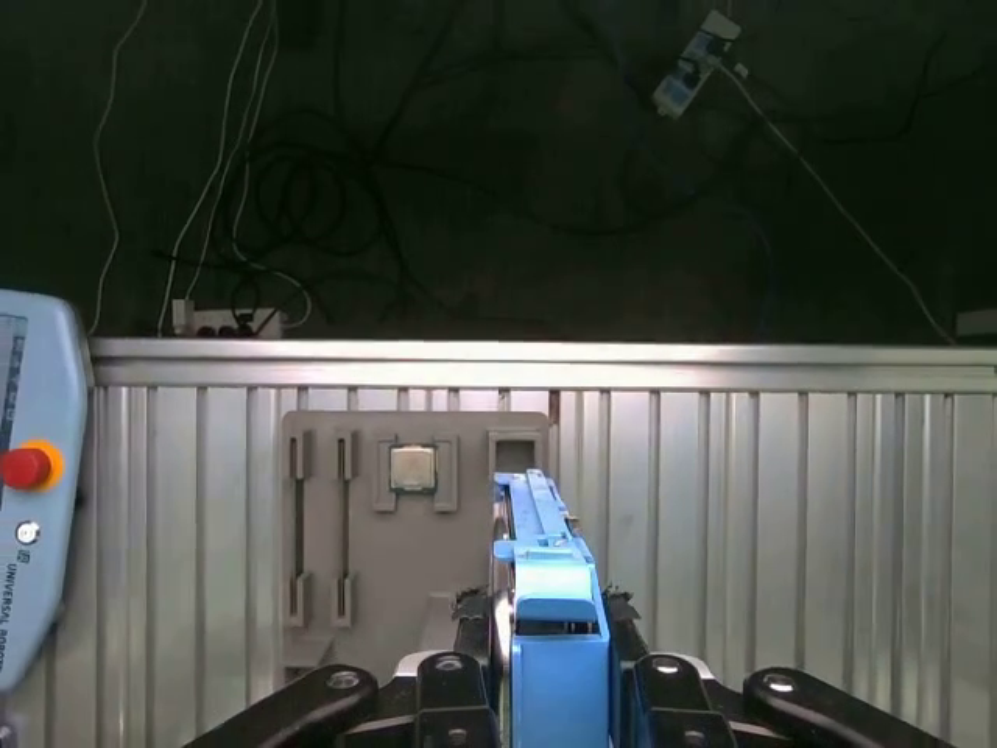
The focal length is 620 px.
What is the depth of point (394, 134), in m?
1.31
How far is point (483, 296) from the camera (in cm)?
131.9
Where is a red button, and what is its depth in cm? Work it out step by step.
Location: (25, 468)
Opposite edges: (25, 449), (25, 490)
Apparent size = 490 - 449 = 41 px
Physical size ≈ 2.9 cm
Depth = focal length * physical size / apparent size = 620 * 2.9 / 41 = 43.9 cm
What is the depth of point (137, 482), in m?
0.48
